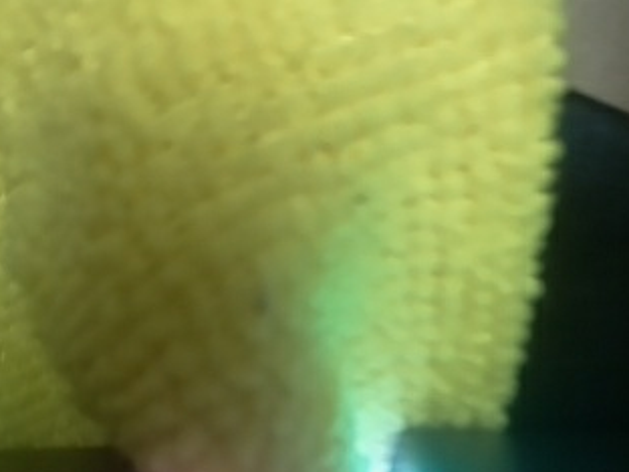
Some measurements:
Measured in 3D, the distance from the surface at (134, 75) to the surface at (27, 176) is 0.6 in.
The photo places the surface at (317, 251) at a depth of 2.6 in.
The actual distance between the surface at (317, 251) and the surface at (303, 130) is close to 0.5 in.
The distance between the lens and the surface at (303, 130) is 2.5 in.
